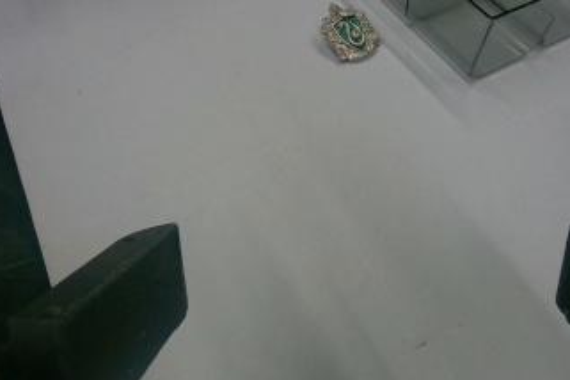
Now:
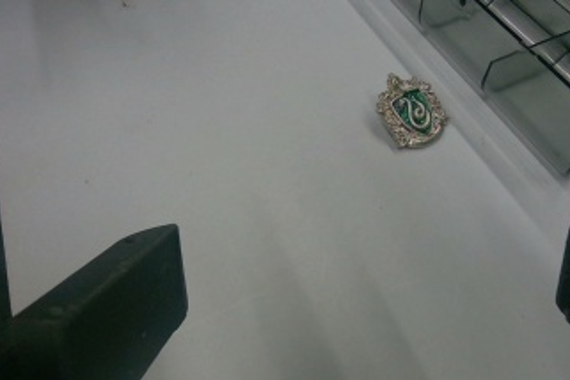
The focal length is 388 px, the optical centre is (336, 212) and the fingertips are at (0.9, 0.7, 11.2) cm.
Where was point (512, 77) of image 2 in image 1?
[431, 9]
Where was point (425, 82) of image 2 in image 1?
[360, 10]
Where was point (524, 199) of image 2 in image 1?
[440, 94]
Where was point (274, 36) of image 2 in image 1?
out of view
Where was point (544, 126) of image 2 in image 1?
[453, 40]
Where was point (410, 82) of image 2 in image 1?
[348, 10]
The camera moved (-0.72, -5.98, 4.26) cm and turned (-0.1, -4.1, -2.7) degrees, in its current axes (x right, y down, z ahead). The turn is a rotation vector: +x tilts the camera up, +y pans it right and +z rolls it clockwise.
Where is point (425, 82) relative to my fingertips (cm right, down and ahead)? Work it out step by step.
Same point in image 1: (360, 10)
Lens distortion: small
Without the rotation = (360, 10) rotated by (0.1, 4.1, 2.7) degrees = (398, 10)
Parallax in y = 10 − 82 = -72 px
Pixels from centre = 10 − 212 = -202 px
Depth = (focal length × move down − pixels from centre × move ahead) ÷ parallax = (388 × (-5.98) − (-202) × 4.26) ÷ (-72) = (-2320.24 − (-860.52)) ÷ (-72) = -1459.72 ÷ (-72) = 20.3 cm
Right of the camera = (x − centre x) × depth ÷ focal length = (425 − 336) × 20.3 ÷ 388 = 4.7 cm
Down from the camera = (y − centre y) × depth ÷ focal length = (82 − 212) × 20.3 ÷ 388 = -6.8 cm
Offset = (right, down, depth) − fingertips = (4.7, -6.8, 20.3) − (0.9, 0.7, 11.2) = (3.8, -7.5, 9.1) cm
If I closed now, would that point be between the fingertips? no
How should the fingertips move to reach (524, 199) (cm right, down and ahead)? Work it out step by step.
Same point in image 1: (440, 94)
Lens distortion: small
Without the rotation = (440, 94) rotated by (0.1, 4.1, 2.7) degrees = (476, 96)
Parallax in y = 96 − 199 = -103 px
Pixels from centre = 96 − 212 = -116 px
Depth = (focal length × move down − pixels from centre × move ahead) ÷ parallax = (388 × (-5.98) − (-116) × 4.26) ÷ (-103) = (-2320.24 − (-494.16)) ÷ (-103) = -1826.08 ÷ (-103) = 17.7 cm
Right of the camera = (x − centre x) × depth ÷ focal length = (524 − 336) × 17.7 ÷ 388 = 8.6 cm
Down from the camera = (y − centre y) × depth ÷ focal length = (199 − 212) × 17.7 ÷ 388 = -0.6 cm
Offset = (right, down, depth) − fingertips = (8.6, -0.6, 17.7) − (0.9, 0.7, 11.2) = (7.7, -1.3, 6.5) cm
If I closed now, would that point be between the fingertips? no
